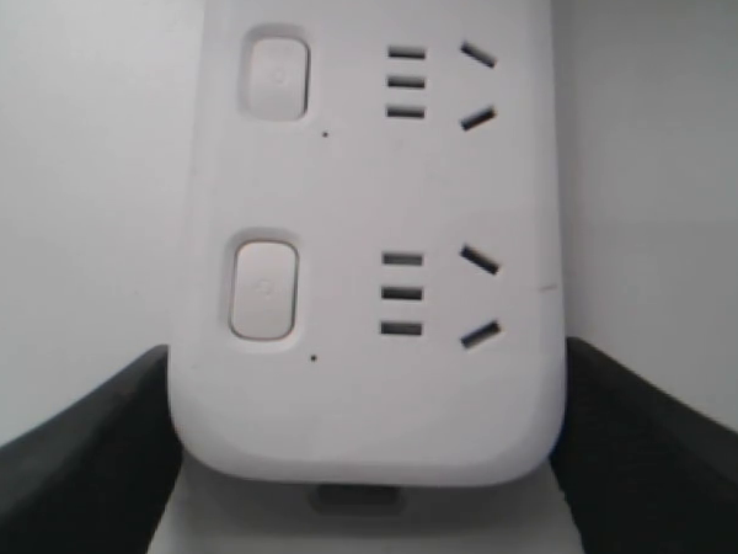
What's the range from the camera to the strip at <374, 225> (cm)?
10.7

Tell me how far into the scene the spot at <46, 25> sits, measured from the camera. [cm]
14.2

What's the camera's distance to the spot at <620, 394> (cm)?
9.5

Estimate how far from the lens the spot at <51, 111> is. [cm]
13.8

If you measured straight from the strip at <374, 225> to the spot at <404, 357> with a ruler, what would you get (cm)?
2.3

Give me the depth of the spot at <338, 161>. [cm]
10.9

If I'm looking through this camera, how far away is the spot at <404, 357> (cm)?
10.2

